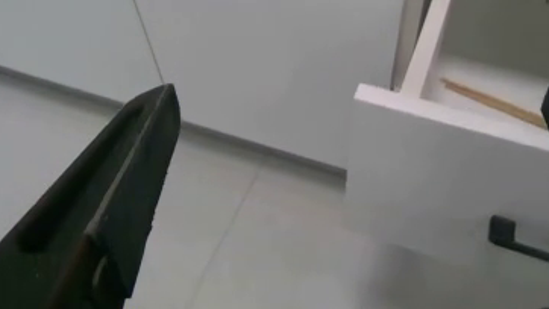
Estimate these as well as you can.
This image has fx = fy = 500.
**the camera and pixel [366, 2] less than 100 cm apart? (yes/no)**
yes

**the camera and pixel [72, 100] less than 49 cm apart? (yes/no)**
no

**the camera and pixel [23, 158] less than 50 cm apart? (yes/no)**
no

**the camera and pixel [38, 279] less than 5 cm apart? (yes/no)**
no

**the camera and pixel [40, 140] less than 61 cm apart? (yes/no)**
no

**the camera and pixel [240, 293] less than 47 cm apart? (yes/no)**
no

